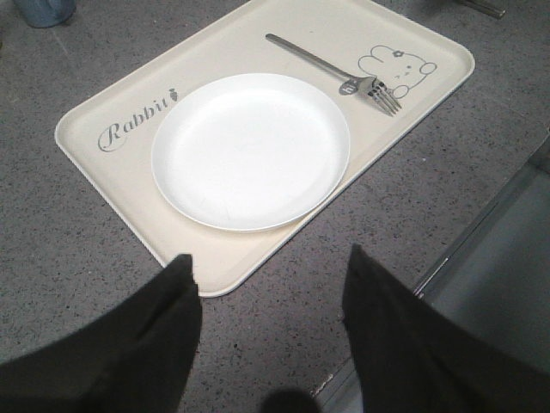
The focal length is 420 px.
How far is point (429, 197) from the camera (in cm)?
36.7
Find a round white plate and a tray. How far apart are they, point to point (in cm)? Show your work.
Round white plate: at (251, 151), depth ≈ 40.4 cm
Tray: at (106, 135), depth ≈ 43.2 cm
Difference across the image ≈ 15.1 cm
Depth difference = 43.2 - 40.4 = 2.8 cm
Straight-line distance = √(difference across the image² + depth difference²) = √(15.1² + 2.8²) = 15.4 cm
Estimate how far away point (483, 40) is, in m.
0.469
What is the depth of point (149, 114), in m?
0.444
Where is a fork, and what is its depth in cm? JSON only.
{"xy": [369, 86], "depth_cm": 44.1}
